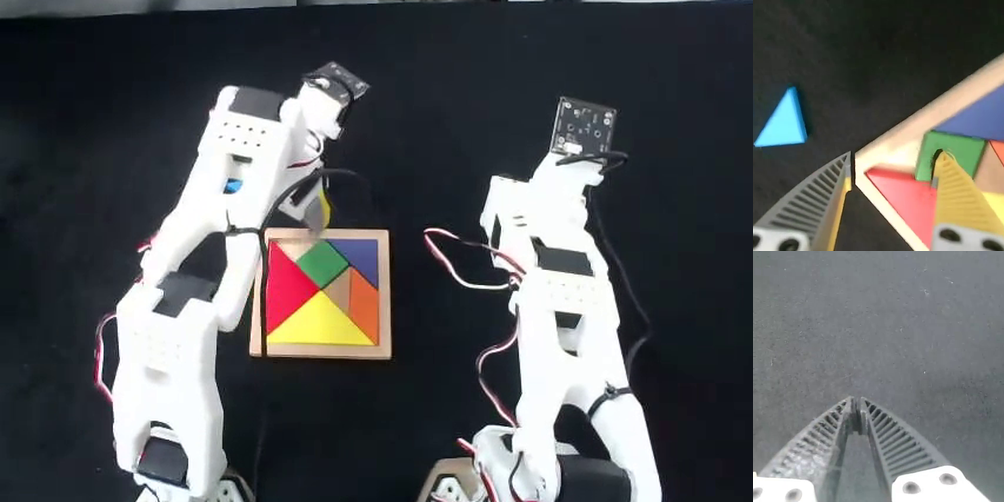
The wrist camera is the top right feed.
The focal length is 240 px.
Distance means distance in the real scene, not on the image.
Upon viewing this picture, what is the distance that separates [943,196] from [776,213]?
0.062 m

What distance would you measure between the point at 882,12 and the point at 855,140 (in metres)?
0.077

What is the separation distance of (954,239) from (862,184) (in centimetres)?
9.0

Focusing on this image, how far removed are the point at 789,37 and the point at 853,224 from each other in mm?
136

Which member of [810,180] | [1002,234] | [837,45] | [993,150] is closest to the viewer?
[1002,234]

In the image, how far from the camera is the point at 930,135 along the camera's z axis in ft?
0.471

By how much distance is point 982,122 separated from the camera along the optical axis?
0.465 ft

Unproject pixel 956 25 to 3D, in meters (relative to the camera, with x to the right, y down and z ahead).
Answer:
(0.040, -0.052, 0.126)

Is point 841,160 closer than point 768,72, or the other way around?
point 841,160

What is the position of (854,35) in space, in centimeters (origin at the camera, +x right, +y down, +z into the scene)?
(-1.3, -4.9, 12.8)

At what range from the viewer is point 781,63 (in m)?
0.134

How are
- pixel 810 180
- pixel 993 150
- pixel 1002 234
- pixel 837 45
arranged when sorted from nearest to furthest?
pixel 1002 234 < pixel 810 180 < pixel 837 45 < pixel 993 150

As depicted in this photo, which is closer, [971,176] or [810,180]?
[810,180]

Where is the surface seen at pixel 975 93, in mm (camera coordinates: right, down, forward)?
(53, -17, 135)

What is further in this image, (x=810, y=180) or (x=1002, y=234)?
(x=810, y=180)

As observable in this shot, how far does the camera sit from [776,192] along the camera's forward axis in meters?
0.169

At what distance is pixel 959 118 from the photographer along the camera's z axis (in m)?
0.141

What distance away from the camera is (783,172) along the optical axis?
0.533 ft

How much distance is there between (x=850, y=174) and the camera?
111 mm

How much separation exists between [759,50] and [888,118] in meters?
0.084

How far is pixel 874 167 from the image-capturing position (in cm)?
15.7

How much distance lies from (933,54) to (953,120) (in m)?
0.039

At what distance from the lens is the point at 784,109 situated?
0.451 ft
